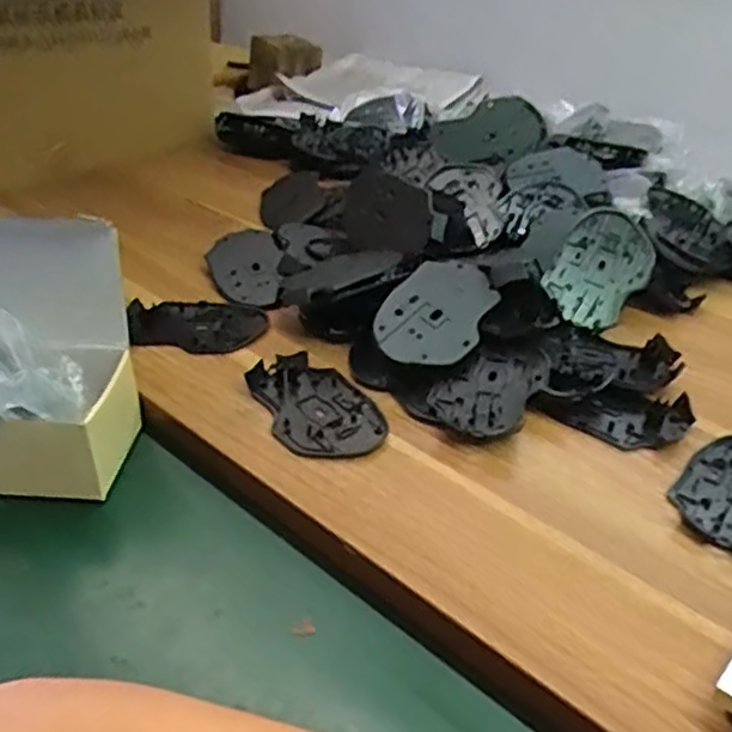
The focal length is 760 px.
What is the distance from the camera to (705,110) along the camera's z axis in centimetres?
131.1

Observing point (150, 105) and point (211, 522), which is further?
point (150, 105)

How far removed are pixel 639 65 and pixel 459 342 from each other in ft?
3.306

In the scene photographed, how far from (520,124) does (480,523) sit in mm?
542

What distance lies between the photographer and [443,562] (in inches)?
16.86

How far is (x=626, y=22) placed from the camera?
130.9cm

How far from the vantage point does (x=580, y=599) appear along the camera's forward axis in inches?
16.20

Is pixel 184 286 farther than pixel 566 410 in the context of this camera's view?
Yes

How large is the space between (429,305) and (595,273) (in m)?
0.158

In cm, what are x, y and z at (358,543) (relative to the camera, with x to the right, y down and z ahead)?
(-0.5, 10.3, 44.3)

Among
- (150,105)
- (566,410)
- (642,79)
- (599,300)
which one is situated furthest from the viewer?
(642,79)

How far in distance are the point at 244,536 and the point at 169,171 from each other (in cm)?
61.9

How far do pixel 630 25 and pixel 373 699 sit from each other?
1.263 m

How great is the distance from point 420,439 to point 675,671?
21.1 centimetres

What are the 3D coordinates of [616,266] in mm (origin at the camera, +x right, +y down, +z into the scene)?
(210, -84, 640)

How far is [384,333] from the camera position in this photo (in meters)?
0.560

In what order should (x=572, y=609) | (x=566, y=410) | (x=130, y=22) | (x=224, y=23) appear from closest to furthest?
1. (x=572, y=609)
2. (x=566, y=410)
3. (x=130, y=22)
4. (x=224, y=23)

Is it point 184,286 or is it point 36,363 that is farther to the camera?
point 184,286

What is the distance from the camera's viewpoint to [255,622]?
1.384 ft

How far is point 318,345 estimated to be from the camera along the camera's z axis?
0.610m

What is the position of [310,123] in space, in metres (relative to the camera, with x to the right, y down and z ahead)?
(-0.074, -0.321, 1.012)

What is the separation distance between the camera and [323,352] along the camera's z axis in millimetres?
602

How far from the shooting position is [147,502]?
49.4 cm
